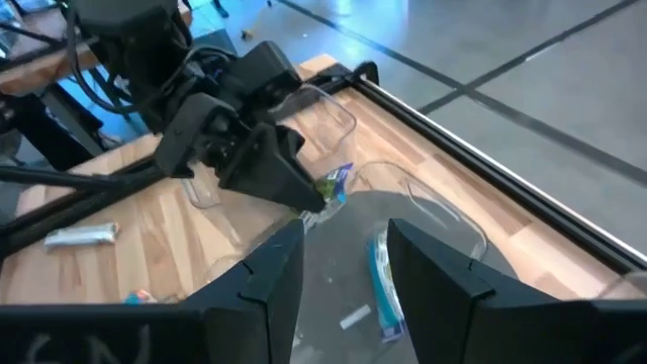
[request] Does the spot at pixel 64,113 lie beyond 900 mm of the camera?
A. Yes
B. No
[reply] A
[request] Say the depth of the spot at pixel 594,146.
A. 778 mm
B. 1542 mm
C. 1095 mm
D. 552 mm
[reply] B
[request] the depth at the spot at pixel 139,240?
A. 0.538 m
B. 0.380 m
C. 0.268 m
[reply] A
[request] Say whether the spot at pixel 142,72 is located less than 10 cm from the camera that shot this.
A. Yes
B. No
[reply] B
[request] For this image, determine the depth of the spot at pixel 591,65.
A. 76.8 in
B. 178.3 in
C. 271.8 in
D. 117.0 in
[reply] A
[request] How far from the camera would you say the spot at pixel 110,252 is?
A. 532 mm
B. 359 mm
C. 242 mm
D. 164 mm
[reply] A
